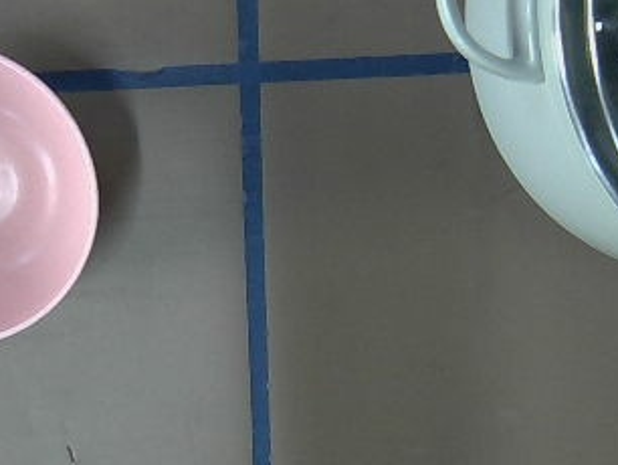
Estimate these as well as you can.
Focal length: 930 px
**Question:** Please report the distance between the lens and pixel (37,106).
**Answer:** 41.3 centimetres

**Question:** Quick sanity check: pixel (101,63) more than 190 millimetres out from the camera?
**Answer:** Yep

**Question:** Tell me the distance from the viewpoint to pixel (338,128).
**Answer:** 46.5 centimetres

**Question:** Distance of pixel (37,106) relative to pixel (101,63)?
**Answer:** 5.0 centimetres

